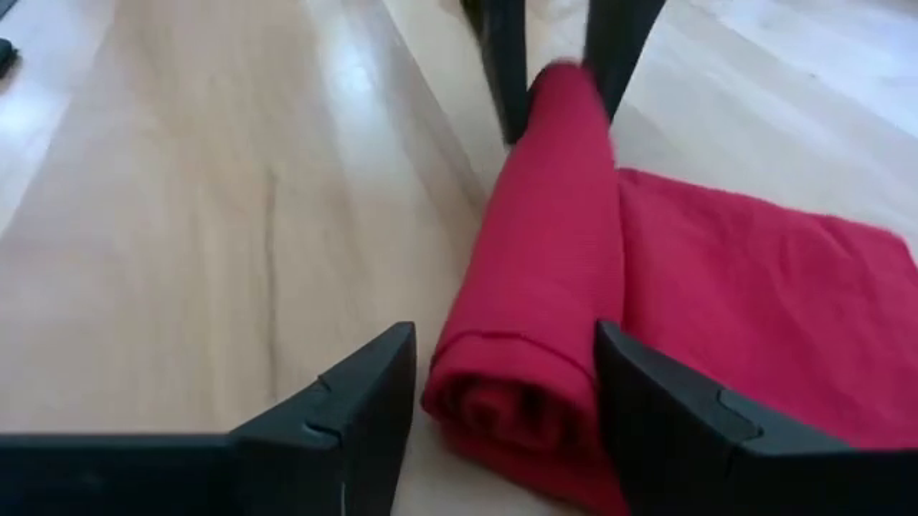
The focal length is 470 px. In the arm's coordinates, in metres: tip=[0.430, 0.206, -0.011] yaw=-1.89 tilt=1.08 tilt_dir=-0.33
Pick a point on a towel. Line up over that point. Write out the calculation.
Towel: pixel (538, 310)
Spot straight below the gripper: (506, 337)
Error right in the image ~ 0.004 m
Error up in the image ~ -0.004 m
Image right, in the arm's axes = (cos(yaw), sin(yaw)) = (cos(-1.89), sin(-1.89)) = (-0.314, -0.949)
Image up, in the arm's axes = (-sin(yaw), cos(yaw)) = (0.949, -0.314)
Move = error right * image right + error up * image up = 0.004 * (-0.314, -0.949) + (-0.004) * (0.949, -0.314) = (-0.005, -0.003) m
New position = tip + move = (0.430, 0.206) + (-0.005, -0.003) = (0.425, 0.203) m
Length of the move = sqrt((-0.005)**2 + (-0.003)**2) = 0.006 m
Lined up already (within 0.02 m)? 0.006 < 0.02, so yes
